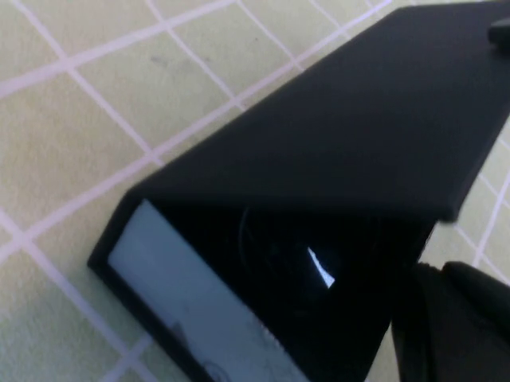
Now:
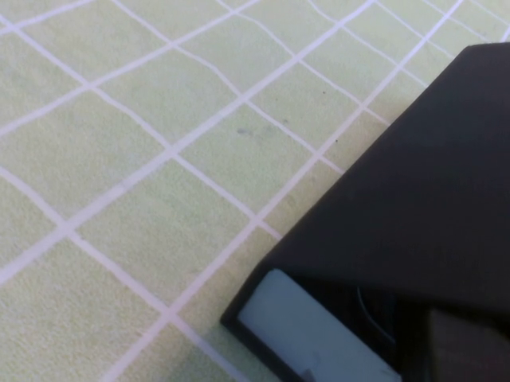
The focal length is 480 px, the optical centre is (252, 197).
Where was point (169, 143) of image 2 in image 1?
[66, 54]
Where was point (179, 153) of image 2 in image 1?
[76, 68]
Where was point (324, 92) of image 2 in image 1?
[257, 39]
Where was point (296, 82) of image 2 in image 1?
[229, 21]
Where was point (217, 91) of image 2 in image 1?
[135, 11]
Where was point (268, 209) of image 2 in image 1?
[167, 147]
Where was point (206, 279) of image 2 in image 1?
[78, 208]
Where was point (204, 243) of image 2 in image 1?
[83, 170]
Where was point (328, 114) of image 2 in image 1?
[256, 63]
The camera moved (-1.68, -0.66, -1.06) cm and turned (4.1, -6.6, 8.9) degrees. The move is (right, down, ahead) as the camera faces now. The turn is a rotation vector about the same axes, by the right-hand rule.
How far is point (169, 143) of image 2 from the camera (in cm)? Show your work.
In image 1: (66, 54)
Lens distortion: small
Without the rotation = (66, 54) rotated by (-4.1, 6.6, -8.9) degrees = (113, 120)
Parallax in x = 113 - 169 = -56 px
Pixels from centre = 113 - 252 = -139 px
Depth = (focal length * move right - pixels from centre * move ahead) / parallax = (480 * (-1.68) - (-139) * (-1.06)) / (-56) = (-806.4 - 147.34) / (-56) = -953.74 / (-56) = 17.0 cm
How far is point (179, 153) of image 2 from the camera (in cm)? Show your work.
In image 1: (76, 68)
Lens distortion: small
Without the rotation = (76, 68) rotated by (-4.1, 6.6, -8.9) degrees = (124, 131)
Parallax in x = 124 - 179 = -55 px
Pixels from centre = 124 - 252 = -128 px
Depth = (focal length * move right - pixels from centre * move ahead) / parallax = (480 * (-1.68) - (-128) * (-1.06)) / (-55) = (-806.4 - 135.68) / (-55) = -942.08 / (-55) = 17.1 cm
